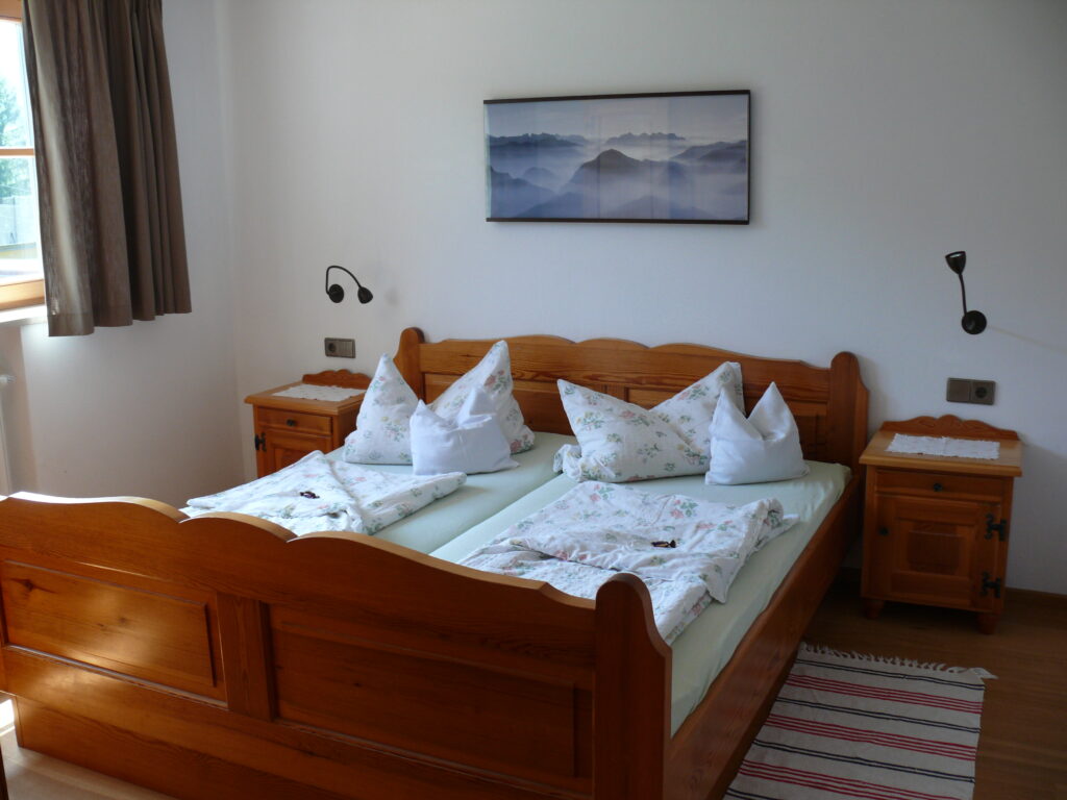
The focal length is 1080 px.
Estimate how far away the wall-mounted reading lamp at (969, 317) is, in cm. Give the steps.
Edge pixels: (956, 250), (977, 335)
Real span ≈ 27.9 cm
Span in the image = √((977 - 956)² + (335 - 250)²) = 88 px
Distance = focal length · real span / span in the image = 1080 · 27.9 / 88 = 342.4 cm
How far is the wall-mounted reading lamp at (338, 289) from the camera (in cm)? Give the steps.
Edge pixels: (325, 292), (372, 292)
Real span ≈ 19.8 cm
Span in the image = 372 - 325 = 47 px
Distance = focal length · real span / span in the image = 1080 · 19.8 / 47 = 455.0 cm
